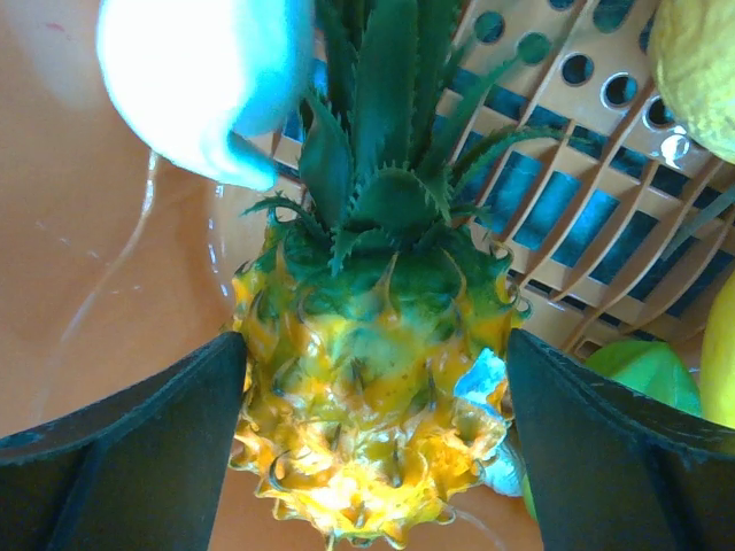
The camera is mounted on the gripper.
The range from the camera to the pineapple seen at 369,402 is 12.4 cm.
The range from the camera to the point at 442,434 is 13.1 cm.
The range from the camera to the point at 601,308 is 18.6 cm.
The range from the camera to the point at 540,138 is 16.4 cm.
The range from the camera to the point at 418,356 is 12.4 cm.
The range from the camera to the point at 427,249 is 13.0 cm.
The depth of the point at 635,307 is 18.2 cm.
